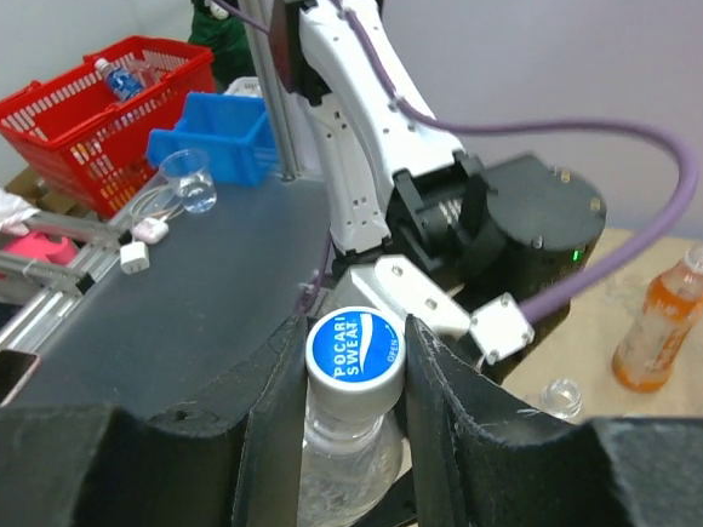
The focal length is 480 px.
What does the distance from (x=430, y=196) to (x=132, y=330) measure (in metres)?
0.59

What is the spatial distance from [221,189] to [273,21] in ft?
1.88

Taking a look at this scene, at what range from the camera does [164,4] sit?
100.28 inches

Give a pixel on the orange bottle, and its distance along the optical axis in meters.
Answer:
(666, 319), 0.477 meters

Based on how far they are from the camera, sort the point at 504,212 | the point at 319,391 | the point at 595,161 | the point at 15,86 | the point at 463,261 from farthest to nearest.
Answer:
the point at 15,86 > the point at 595,161 > the point at 463,261 > the point at 504,212 > the point at 319,391

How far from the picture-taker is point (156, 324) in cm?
73.5

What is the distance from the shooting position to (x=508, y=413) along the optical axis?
72 millimetres

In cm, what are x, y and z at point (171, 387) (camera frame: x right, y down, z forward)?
(-24.6, 16.9, 65.5)

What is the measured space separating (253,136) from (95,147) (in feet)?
1.27

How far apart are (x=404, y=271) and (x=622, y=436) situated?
166 mm

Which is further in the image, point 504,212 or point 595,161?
point 595,161

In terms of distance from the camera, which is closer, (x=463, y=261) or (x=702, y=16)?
(x=463, y=261)

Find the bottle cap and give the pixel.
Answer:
(354, 349)

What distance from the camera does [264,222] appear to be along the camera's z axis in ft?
2.85

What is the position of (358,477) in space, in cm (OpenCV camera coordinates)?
(0.2, 7.8, 17.2)

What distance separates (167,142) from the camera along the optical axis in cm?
89.7

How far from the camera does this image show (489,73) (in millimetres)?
692

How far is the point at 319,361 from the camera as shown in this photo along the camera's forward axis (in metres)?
0.13

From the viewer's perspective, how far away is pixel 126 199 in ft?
3.66
